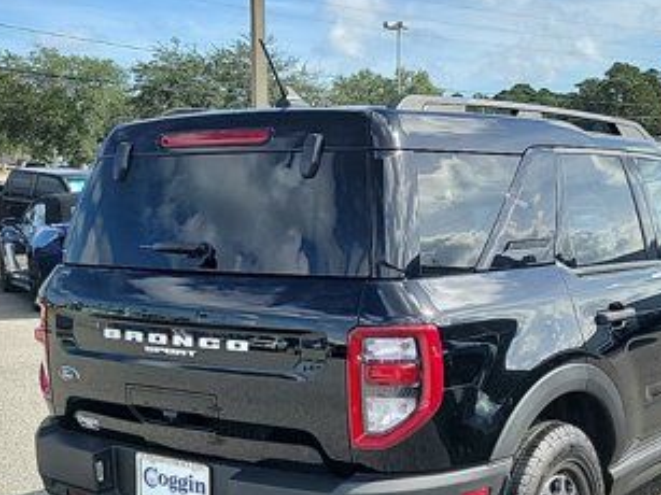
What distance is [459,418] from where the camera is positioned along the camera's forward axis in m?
3.03

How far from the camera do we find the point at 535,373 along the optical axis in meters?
3.28

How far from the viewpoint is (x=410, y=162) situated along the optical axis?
3.17 meters

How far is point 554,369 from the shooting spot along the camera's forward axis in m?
3.36

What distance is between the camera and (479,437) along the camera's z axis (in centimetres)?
307

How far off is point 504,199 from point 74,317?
1631 millimetres

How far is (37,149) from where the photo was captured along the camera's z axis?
55.8 metres

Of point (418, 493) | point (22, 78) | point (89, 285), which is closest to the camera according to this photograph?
point (418, 493)

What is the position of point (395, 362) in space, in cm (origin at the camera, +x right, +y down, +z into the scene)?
(19, 34, 291)

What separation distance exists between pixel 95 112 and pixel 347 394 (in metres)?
54.6

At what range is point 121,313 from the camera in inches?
139

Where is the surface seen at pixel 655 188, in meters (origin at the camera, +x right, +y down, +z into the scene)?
(1.49, -0.28, 4.44)

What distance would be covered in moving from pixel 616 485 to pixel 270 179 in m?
1.83

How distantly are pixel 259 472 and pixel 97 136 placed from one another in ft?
180

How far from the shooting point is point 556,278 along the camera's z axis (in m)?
3.54

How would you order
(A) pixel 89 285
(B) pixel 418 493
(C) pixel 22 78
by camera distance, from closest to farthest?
(B) pixel 418 493 < (A) pixel 89 285 < (C) pixel 22 78

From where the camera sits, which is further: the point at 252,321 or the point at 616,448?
the point at 616,448

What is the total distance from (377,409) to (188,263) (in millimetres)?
921

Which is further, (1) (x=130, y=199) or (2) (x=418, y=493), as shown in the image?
(1) (x=130, y=199)

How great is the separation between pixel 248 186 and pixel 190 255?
1.05 feet

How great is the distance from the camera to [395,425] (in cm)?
293

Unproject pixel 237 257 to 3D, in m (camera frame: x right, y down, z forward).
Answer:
(-0.30, 0.04, 3.33)

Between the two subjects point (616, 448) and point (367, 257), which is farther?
point (616, 448)
